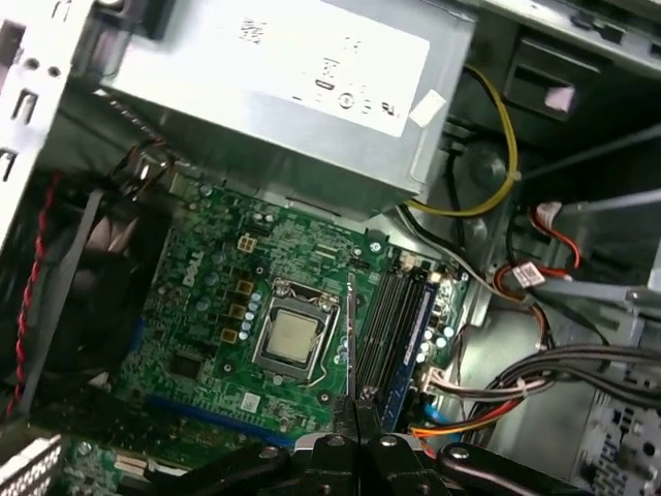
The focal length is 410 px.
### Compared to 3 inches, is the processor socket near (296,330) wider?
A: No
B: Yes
A

